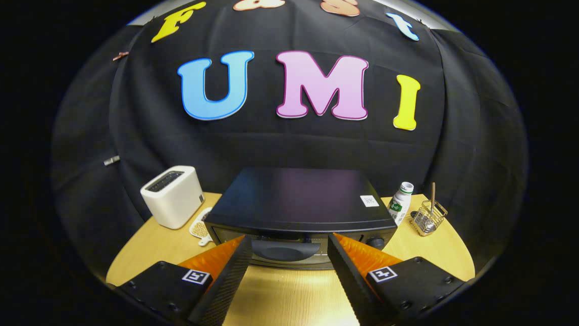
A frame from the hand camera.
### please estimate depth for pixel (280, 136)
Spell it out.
Sixty-nine centimetres

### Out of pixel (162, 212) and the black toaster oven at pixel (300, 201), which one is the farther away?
Pixel (162, 212)

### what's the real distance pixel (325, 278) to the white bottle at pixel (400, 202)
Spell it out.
Twenty-seven centimetres

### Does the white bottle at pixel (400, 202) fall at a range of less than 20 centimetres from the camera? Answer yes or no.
No

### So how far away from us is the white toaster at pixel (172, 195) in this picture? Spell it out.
Thirty-seven centimetres

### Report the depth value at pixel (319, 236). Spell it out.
Twenty-two centimetres

